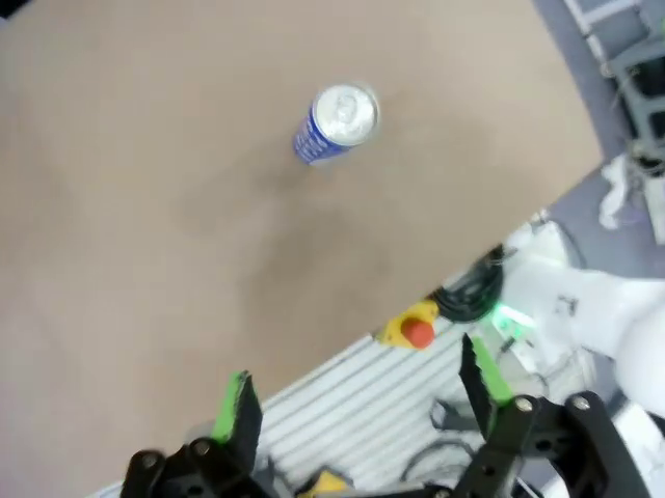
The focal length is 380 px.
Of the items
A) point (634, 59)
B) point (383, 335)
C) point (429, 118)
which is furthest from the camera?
point (634, 59)

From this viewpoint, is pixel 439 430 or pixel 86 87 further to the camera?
pixel 439 430

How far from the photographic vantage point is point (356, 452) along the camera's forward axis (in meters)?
0.593

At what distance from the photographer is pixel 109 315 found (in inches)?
14.27

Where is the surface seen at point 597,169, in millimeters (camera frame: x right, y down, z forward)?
(1453, -470, 1687)

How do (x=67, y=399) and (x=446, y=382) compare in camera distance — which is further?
(x=446, y=382)

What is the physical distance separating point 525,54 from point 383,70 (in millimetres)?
239

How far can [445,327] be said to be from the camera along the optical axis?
603 mm

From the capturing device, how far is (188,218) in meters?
0.375

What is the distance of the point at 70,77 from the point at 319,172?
31.7 centimetres

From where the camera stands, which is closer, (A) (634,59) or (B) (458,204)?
(B) (458,204)

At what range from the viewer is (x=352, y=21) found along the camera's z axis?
0.391 metres

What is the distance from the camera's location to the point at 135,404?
377 mm

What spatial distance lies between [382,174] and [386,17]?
8.02 inches

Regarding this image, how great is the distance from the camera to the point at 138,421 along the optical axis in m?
0.379

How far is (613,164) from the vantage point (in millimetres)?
1693

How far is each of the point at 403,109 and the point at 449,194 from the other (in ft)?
0.381

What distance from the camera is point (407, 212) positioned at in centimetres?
43.0

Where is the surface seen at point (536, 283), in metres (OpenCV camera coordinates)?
(0.326, 0.046, 0.547)

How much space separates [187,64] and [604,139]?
2.183 meters

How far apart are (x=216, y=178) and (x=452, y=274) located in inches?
11.75

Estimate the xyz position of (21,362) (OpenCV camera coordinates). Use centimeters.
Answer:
(-38.6, 13.3, 33.7)

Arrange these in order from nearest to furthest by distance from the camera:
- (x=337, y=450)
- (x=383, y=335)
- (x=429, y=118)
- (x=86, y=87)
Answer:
(x=86, y=87) → (x=429, y=118) → (x=383, y=335) → (x=337, y=450)
